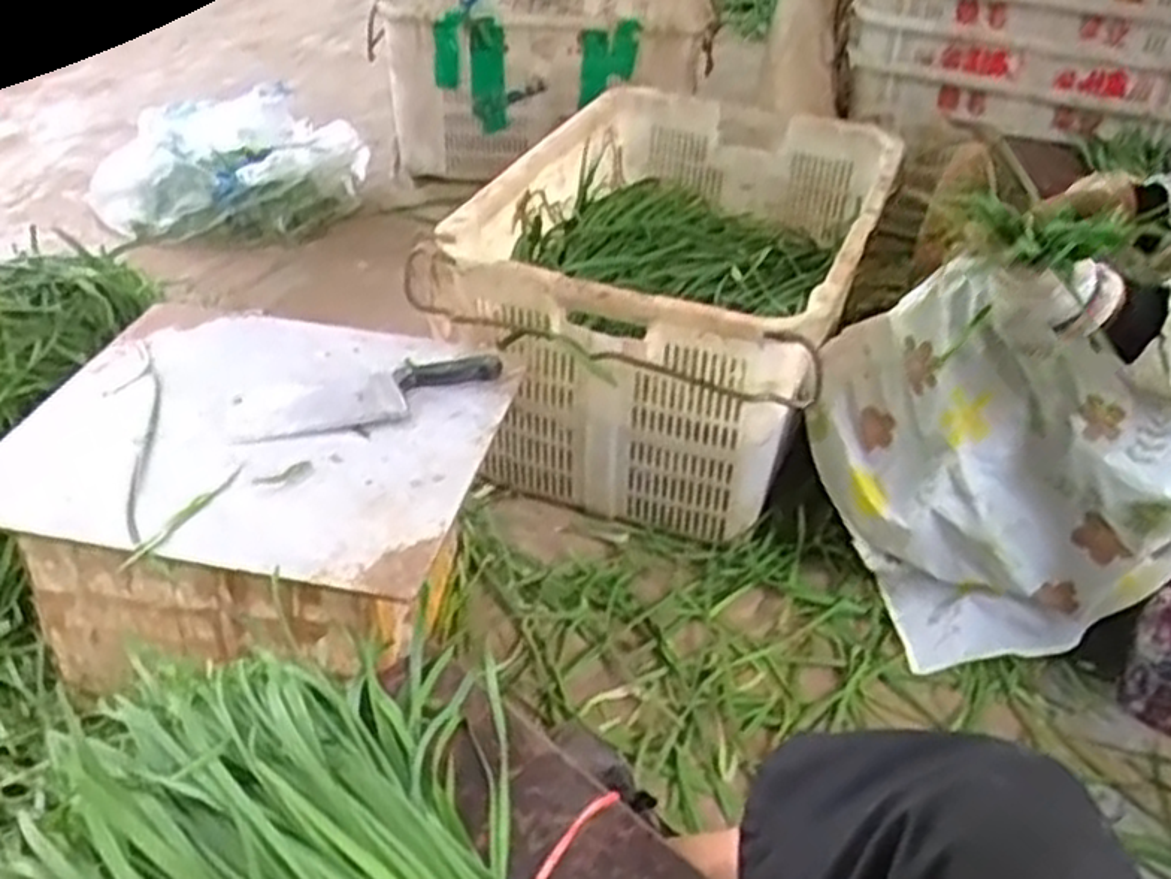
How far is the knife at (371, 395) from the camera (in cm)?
107.7
